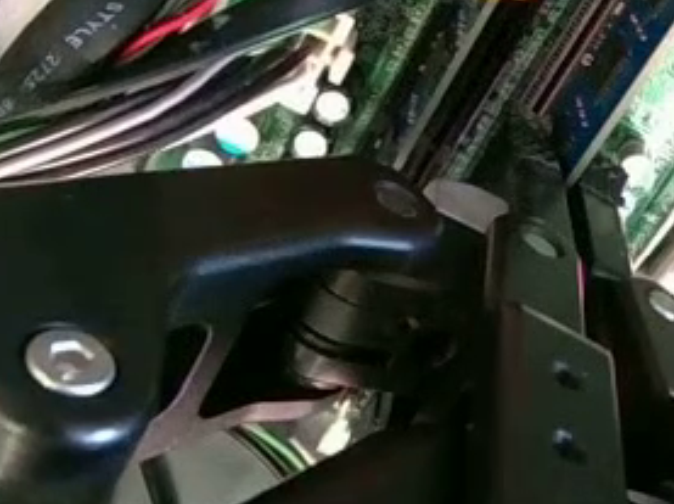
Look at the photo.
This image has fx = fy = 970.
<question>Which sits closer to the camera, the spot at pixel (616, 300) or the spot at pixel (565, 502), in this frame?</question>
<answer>The spot at pixel (565, 502)</answer>
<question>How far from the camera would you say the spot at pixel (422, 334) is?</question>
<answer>Approx. 4.4 inches</answer>
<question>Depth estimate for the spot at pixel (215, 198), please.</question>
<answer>Approx. 4.0 inches</answer>
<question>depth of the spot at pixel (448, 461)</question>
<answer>Approx. 3.3 inches</answer>
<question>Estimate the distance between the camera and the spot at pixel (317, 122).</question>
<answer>Approx. 6.8 inches</answer>
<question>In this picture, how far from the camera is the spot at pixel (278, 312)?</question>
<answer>Approx. 4.4 inches</answer>
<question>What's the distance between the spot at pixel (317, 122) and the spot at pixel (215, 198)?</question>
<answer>Approx. 2.9 inches</answer>
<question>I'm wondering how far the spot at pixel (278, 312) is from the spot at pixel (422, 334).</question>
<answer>Approx. 0.7 inches</answer>
